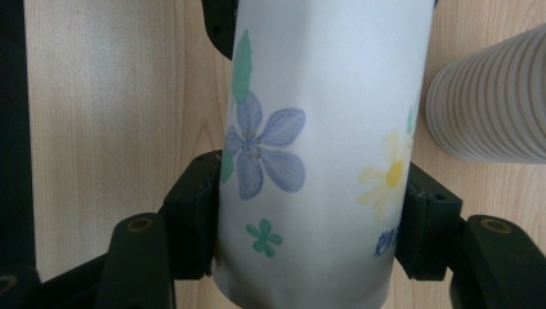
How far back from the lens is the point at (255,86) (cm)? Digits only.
6.1

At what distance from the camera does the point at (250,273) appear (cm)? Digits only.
7.0

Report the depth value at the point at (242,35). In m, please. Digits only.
0.062

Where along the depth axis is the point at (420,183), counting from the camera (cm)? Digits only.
7.8

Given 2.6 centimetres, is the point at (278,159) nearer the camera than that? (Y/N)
N

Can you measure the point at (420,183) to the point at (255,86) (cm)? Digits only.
5.3

